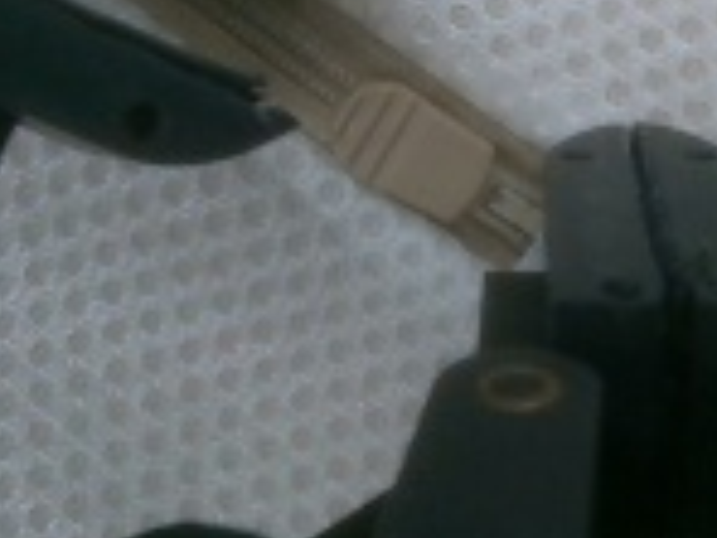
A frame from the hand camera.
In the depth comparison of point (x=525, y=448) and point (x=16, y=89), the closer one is point (x=525, y=448).
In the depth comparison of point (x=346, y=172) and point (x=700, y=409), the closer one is point (x=700, y=409).
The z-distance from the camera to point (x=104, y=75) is 89 millimeters.
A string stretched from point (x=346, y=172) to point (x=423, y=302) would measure 15 millimeters.
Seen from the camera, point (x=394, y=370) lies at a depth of 101 millimeters.
